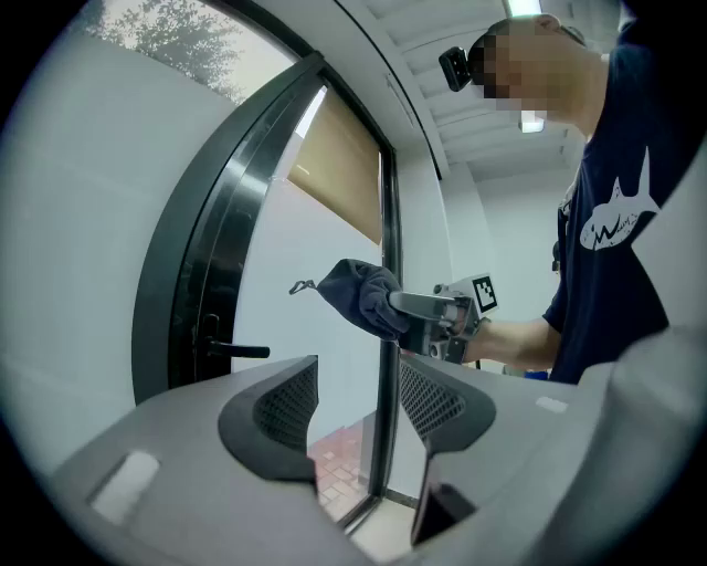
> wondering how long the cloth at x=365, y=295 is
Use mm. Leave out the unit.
147
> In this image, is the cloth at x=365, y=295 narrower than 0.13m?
Yep
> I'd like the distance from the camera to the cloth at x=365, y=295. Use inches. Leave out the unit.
9.2
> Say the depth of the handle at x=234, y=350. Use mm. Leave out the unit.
247
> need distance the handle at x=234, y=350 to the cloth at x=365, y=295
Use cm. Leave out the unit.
25.2
